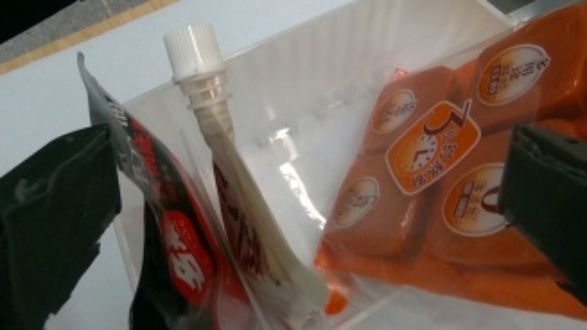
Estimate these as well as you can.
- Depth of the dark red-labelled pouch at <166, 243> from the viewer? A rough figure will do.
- 13 centimeters.
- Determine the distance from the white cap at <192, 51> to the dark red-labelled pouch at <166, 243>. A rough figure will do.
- 6 centimeters.
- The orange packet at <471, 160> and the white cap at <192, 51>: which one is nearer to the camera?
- The white cap.
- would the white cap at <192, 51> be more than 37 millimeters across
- Nope.
